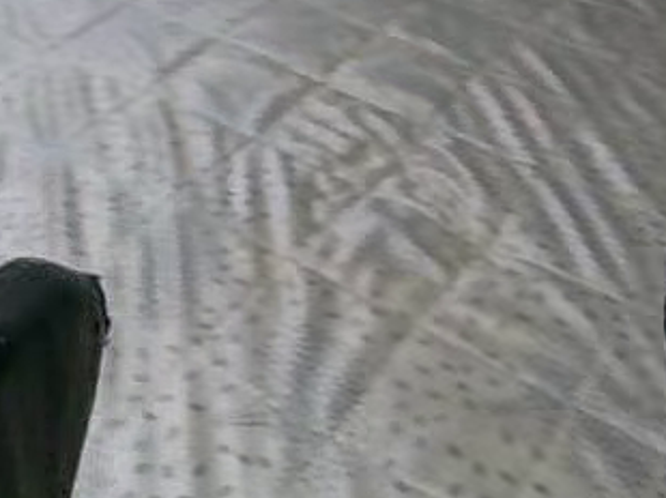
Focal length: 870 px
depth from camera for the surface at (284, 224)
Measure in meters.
0.560
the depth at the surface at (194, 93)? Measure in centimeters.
64.7
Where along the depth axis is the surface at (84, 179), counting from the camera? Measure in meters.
0.569
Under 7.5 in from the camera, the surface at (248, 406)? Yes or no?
No.
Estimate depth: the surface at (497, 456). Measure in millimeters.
455
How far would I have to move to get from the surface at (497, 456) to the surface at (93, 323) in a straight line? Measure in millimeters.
388
